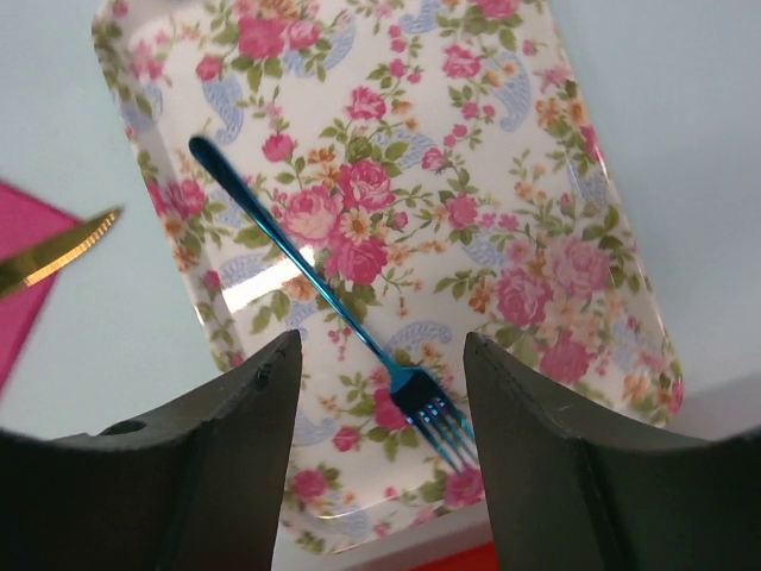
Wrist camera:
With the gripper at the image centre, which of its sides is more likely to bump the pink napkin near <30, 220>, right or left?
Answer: left
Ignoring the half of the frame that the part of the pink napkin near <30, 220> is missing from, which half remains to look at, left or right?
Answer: left
